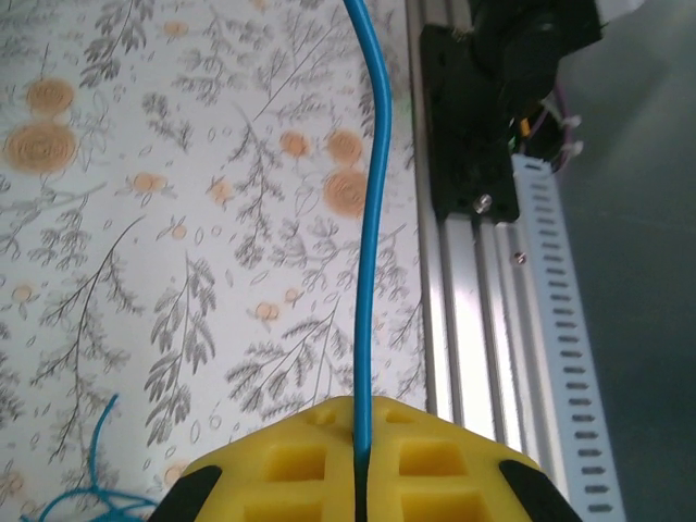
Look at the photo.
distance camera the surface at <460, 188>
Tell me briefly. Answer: The range from the camera to the surface at <460, 188> is 32.6 centimeters.
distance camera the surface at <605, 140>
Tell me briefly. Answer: The range from the camera to the surface at <605, 140> is 40.7 centimeters.
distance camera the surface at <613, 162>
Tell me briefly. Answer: The range from the camera to the surface at <613, 162> is 39.8 centimeters.
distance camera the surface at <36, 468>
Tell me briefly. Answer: The range from the camera to the surface at <36, 468> is 20.7 centimeters.
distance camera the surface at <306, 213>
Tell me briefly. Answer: The range from the camera to the surface at <306, 213> is 29.5 centimeters.
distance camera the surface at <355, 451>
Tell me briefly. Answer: The range from the camera to the surface at <355, 451> is 6.8 centimeters.
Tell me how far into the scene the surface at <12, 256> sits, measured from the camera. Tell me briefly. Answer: The surface at <12, 256> appears at a camera distance of 23.9 centimeters.
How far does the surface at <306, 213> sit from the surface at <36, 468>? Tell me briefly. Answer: A string stretched from the surface at <36, 468> to the surface at <306, 213> would measure 20.3 centimeters.
